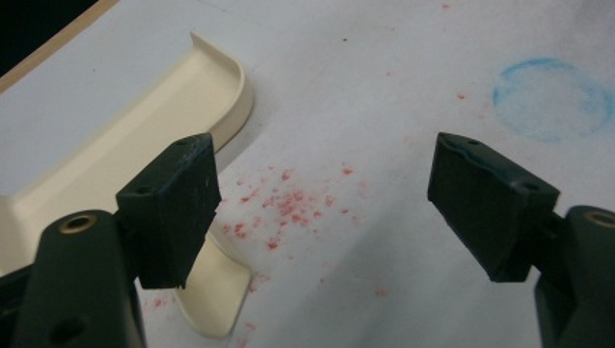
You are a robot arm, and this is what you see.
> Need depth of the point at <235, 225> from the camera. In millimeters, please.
approx. 161 mm
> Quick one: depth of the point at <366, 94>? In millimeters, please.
approx. 176 mm
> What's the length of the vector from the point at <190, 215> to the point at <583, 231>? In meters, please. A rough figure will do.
approx. 0.09 m
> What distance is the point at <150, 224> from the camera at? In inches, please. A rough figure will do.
approx. 3 in
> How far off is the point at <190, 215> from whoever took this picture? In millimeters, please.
approx. 89 mm
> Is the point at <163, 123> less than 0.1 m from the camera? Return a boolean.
false
